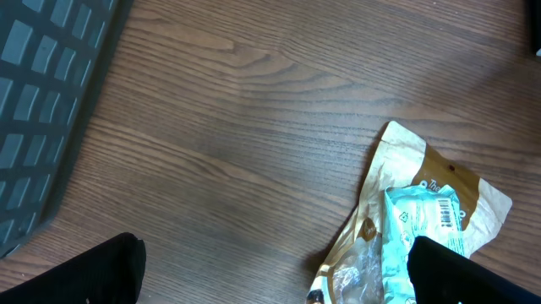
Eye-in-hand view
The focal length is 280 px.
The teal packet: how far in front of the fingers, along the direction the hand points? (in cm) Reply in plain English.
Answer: Roughly 12.1 cm ahead of the tips.
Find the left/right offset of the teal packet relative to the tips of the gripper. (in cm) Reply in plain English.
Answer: 13.1 cm right, approximately.
